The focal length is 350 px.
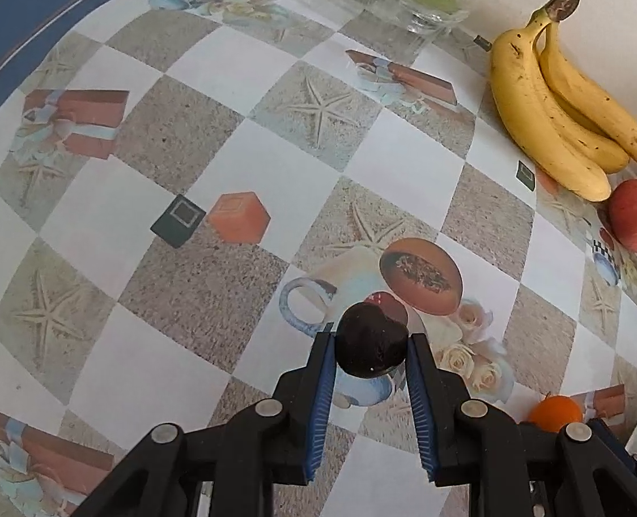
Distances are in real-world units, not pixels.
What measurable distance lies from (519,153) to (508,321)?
142mm

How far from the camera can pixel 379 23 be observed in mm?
253

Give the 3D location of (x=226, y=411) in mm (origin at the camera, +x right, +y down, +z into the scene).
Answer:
(-44, 70, 145)

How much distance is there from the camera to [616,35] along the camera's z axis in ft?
0.641

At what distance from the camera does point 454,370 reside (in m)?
0.174

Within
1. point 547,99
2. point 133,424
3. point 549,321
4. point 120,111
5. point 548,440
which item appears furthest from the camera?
point 547,99

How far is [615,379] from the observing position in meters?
0.198

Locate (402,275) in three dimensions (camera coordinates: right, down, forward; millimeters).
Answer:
(45, 9, 184)

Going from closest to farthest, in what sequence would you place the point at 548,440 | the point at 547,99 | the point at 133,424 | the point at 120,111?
the point at 548,440, the point at 133,424, the point at 120,111, the point at 547,99

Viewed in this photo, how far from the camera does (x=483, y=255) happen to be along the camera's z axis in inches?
7.81

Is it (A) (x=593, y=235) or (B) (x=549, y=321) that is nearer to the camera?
(B) (x=549, y=321)

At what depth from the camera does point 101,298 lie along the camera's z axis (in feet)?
0.480

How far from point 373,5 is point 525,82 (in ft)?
0.473

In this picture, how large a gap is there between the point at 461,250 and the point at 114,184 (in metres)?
0.202

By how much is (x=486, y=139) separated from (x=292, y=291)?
7.32 inches

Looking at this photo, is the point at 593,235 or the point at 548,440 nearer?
the point at 548,440

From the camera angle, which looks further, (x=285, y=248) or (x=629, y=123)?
(x=629, y=123)

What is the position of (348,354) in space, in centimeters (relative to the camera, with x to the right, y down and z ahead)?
(1.0, 3.4, 11.8)

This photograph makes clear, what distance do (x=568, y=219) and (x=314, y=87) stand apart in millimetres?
223

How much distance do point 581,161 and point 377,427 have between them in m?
0.251

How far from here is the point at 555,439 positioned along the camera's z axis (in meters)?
0.062

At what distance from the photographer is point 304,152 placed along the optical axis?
0.627 feet

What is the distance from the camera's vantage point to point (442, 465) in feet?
0.213
